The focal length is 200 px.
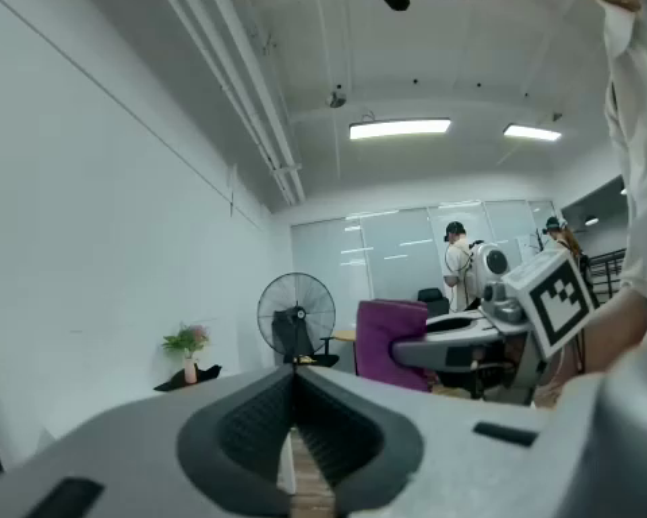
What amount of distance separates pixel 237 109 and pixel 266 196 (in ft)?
5.716

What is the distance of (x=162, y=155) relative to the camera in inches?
37.28

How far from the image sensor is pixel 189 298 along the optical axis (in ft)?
3.541

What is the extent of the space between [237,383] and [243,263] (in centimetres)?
202.2

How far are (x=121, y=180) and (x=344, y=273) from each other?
2.747 meters

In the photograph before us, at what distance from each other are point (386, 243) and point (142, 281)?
296.6 cm

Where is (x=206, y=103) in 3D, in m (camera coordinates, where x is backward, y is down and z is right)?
(-1.482, -1.518, -1.066)

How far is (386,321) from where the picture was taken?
177mm

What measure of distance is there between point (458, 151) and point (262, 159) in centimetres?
347.9

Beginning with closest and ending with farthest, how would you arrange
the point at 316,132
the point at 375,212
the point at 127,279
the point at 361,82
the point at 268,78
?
the point at 127,279, the point at 268,78, the point at 361,82, the point at 316,132, the point at 375,212

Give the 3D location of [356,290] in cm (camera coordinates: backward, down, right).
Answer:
(-296.4, 46.3, 48.8)

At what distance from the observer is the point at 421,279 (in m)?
2.910

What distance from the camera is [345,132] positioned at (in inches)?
116.16

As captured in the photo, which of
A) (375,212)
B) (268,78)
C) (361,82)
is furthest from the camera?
(375,212)

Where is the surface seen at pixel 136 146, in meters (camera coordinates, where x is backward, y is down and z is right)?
(-0.743, -0.624, -0.975)

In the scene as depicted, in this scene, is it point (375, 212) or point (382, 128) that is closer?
point (382, 128)

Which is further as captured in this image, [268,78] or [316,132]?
[316,132]

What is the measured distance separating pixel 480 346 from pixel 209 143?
2110 mm

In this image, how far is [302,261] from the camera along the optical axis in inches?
121.85

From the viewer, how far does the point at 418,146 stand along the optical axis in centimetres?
324.3

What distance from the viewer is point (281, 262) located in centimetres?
306.8

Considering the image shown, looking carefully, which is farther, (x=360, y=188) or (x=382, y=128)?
(x=360, y=188)

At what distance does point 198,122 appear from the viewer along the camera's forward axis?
135.5cm
